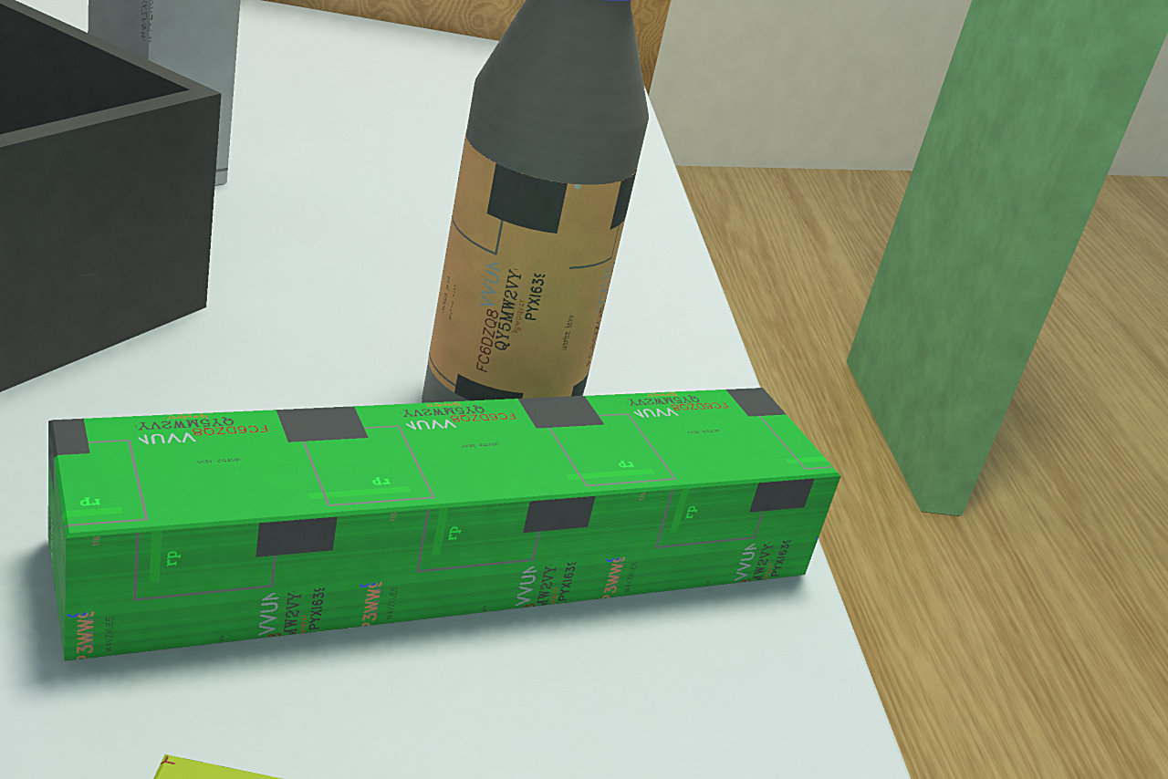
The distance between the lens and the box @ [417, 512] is 32.3 cm.
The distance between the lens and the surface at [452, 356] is 40.7 cm.
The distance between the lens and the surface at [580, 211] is 37.7 cm.
